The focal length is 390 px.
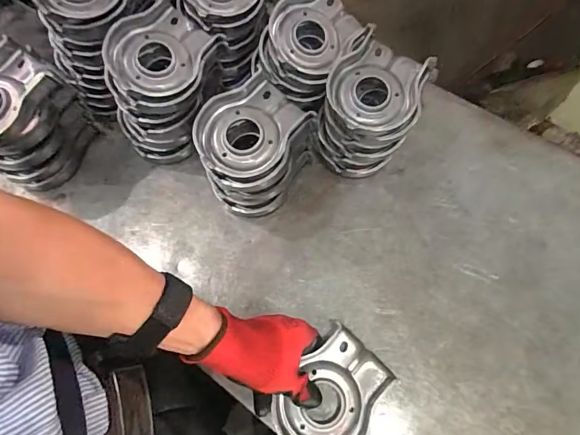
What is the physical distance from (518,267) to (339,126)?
0.28 meters

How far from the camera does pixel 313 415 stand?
41.6 cm

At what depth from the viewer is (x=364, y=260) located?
486 mm

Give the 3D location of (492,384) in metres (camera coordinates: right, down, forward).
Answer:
(0.219, 0.181, 0.422)

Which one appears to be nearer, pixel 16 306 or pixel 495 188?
pixel 16 306

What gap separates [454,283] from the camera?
0.47 m

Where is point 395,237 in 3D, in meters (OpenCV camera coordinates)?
(0.135, 0.026, 0.498)

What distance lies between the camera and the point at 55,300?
0.26 m

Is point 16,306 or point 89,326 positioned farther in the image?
point 89,326

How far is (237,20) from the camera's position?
48.9cm

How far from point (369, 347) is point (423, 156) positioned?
26.9 cm

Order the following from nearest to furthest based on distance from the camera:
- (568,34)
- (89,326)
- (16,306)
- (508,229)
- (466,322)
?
(16,306) → (89,326) → (466,322) → (508,229) → (568,34)

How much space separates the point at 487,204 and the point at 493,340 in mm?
173

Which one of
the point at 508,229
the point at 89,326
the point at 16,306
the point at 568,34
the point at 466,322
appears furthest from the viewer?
the point at 568,34

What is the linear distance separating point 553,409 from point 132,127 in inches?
22.89

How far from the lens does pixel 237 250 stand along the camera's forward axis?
0.50 metres

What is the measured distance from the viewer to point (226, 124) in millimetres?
446

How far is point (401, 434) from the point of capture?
1.354 feet

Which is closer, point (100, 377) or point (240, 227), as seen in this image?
point (100, 377)

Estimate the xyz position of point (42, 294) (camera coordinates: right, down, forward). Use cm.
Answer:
(-15.4, 4.8, 25.0)

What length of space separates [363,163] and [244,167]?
6.18 inches

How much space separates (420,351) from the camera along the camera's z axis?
438 millimetres

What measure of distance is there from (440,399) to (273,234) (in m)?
0.27
